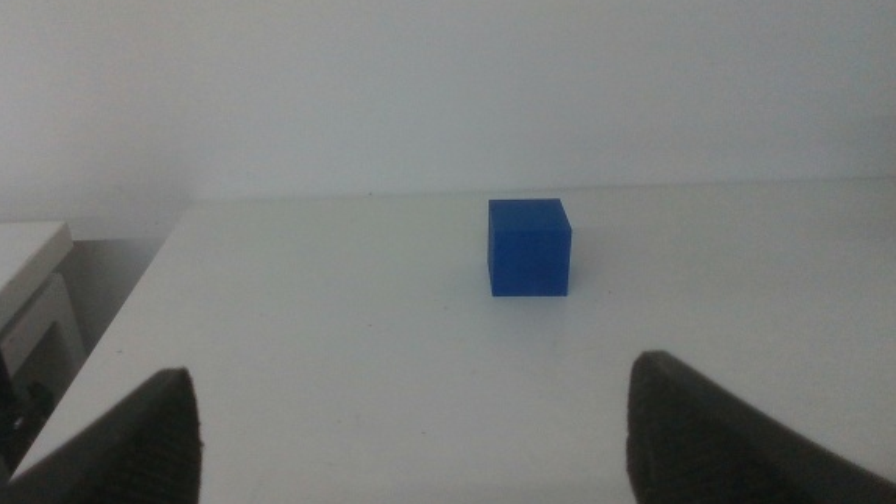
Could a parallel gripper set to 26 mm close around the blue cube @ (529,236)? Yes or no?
no
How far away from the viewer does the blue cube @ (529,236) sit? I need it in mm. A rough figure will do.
461 mm
